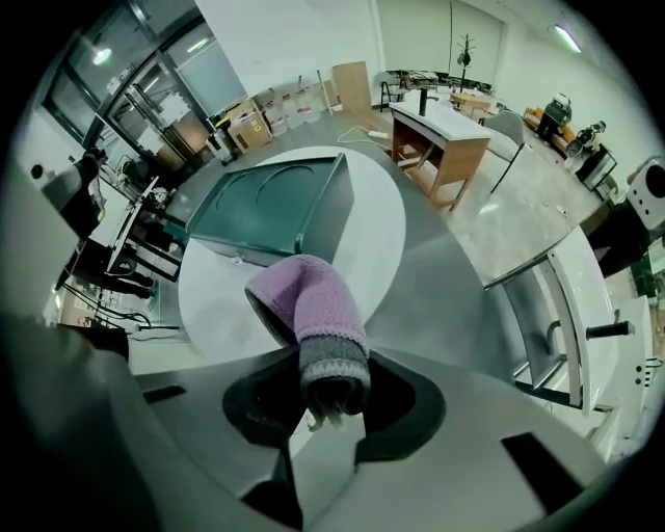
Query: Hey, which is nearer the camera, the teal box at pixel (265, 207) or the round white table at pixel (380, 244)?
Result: teal box
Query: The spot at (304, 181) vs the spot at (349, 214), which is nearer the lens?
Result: spot at (304, 181)
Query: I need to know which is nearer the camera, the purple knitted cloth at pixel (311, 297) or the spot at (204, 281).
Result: purple knitted cloth at pixel (311, 297)
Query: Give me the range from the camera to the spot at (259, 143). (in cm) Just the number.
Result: 181.8
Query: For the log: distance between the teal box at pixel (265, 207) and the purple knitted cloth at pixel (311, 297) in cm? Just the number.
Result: 13.4
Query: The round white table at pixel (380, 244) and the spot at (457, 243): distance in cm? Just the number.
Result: 90.2
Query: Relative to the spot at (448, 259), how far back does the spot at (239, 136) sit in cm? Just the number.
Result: 83.1
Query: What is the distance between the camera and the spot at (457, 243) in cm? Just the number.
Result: 79.7
